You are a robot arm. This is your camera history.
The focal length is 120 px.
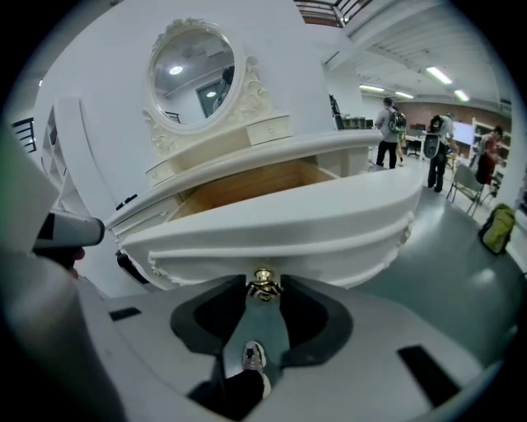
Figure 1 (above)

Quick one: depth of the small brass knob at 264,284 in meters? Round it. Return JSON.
{"answer_m": 0.10}
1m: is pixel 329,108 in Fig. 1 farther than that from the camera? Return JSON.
{"answer": false}
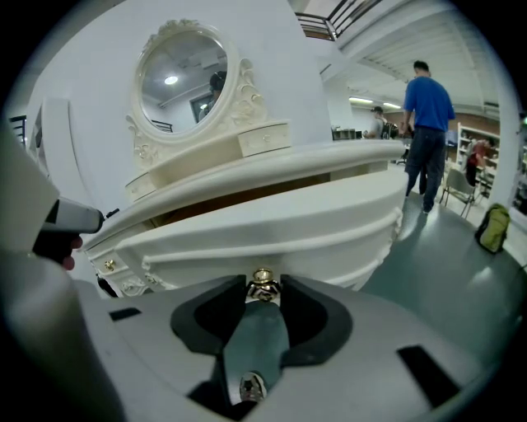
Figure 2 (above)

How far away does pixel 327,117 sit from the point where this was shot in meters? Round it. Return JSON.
{"answer_m": 0.48}
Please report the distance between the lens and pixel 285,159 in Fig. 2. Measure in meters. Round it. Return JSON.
{"answer_m": 0.12}
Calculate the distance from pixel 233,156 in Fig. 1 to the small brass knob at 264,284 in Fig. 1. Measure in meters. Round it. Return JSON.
{"answer_m": 0.19}
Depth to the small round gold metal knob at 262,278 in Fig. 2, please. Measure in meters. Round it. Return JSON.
{"answer_m": 0.10}
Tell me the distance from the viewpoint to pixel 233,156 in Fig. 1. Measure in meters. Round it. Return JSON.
{"answer_m": 0.20}
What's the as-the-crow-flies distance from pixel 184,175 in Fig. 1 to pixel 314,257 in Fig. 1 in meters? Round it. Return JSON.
{"answer_m": 0.26}
